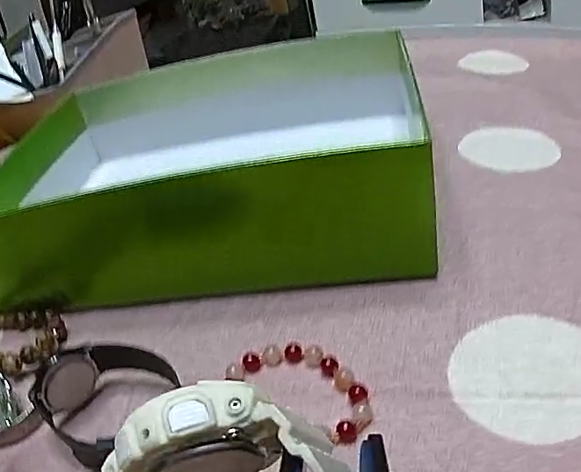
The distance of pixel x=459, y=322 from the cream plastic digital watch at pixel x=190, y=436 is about 15.6 centimetres.
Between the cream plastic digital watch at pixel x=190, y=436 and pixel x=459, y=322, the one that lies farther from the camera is pixel x=459, y=322.
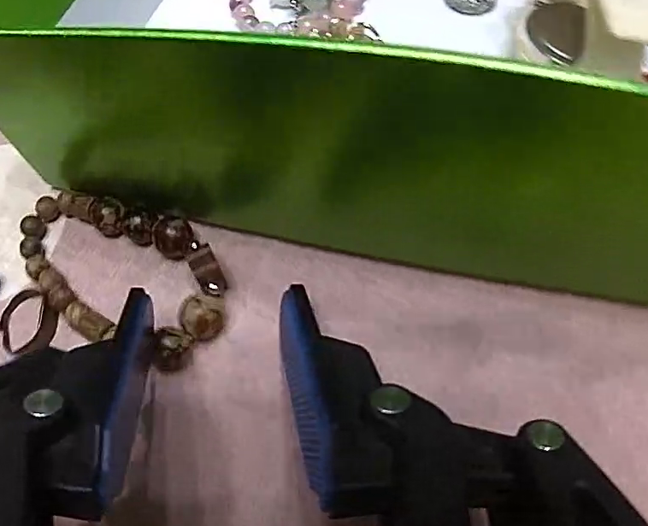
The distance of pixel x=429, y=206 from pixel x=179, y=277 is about 7.2 centimetres.
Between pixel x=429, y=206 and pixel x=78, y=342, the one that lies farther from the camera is pixel x=78, y=342.
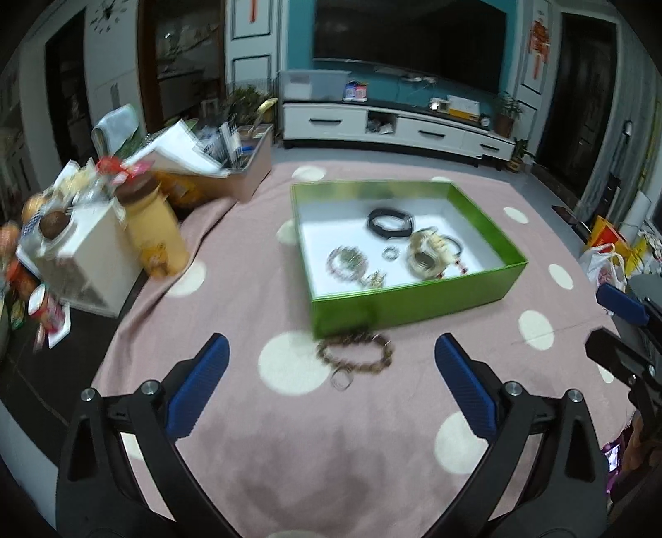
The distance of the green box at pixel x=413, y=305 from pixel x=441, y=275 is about 10.7 centimetres.
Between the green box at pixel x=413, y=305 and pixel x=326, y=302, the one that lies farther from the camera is the green box at pixel x=413, y=305.
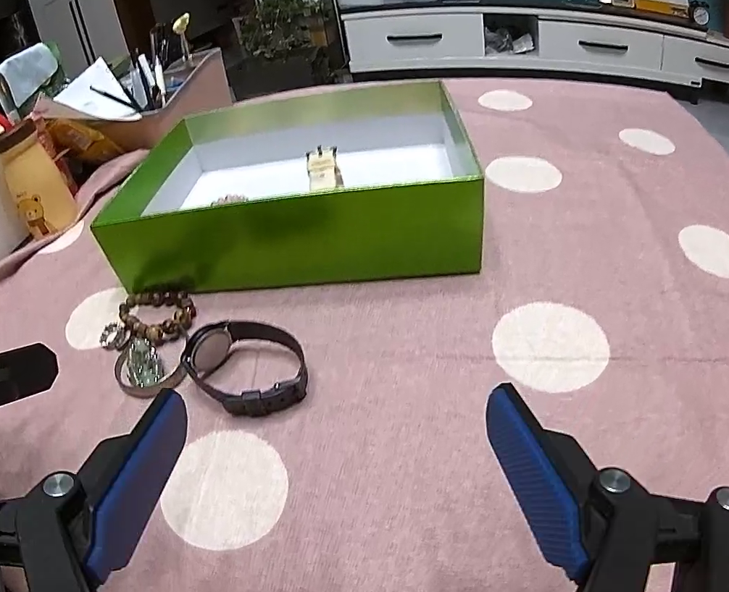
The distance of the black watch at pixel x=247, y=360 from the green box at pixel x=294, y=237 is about 8.4 centimetres.
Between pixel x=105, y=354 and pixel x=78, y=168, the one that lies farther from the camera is pixel x=78, y=168.
